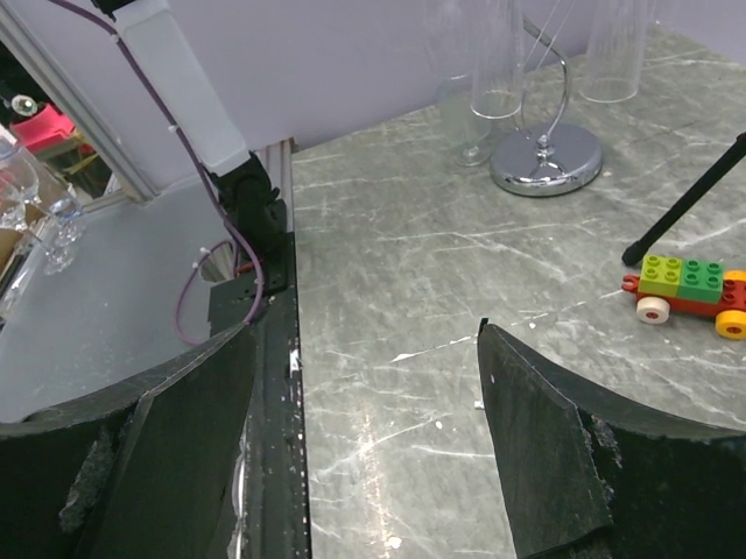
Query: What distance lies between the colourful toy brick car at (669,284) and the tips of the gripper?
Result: Something like 37.4 cm.
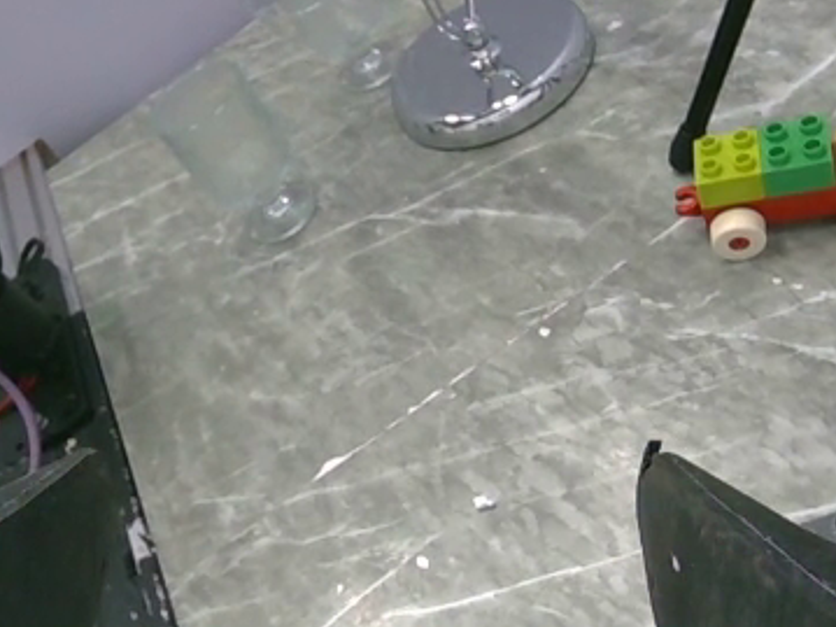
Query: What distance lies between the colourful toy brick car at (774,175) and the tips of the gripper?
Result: Something like 36.4 cm.
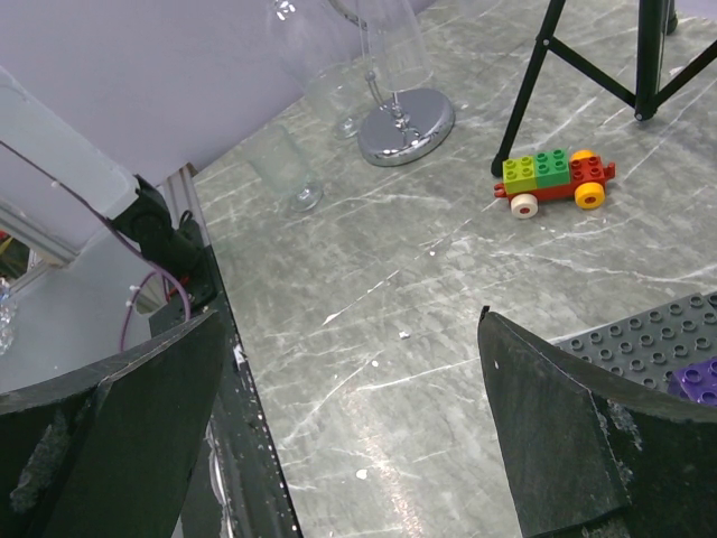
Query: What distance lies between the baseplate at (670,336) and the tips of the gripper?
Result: Something like 30.9 cm.
